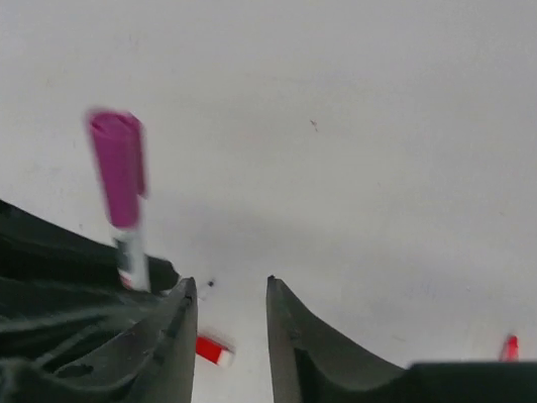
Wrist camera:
Input: In Hebrew reading order, which of the pink-red stub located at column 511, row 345 or the magenta cap located at column 112, row 126 would be read last?
Output: The magenta cap
Input: If the wrist rolled 180 degrees so the camera is upside down, would the pink-red stub show up to the left or right of the magenta cap located at column 112, row 126?
Output: Left
Input: Suppose the image is mirrored top-to-bottom; is the magenta cap located at column 112, row 126 then positioned lower in it than the pink-red stub?
Output: Yes
Input: Is the claim 'the magenta cap located at column 112, row 126 is nearer the camera than the pink-red stub' false?
Output: No
Input: First claim: the magenta cap located at column 112, row 126 is closer to the camera than the pink-red stub. Second claim: the pink-red stub is closer to the camera than the magenta cap located at column 112, row 126. Which should be rejected, the second claim or the first claim?
Output: The second claim
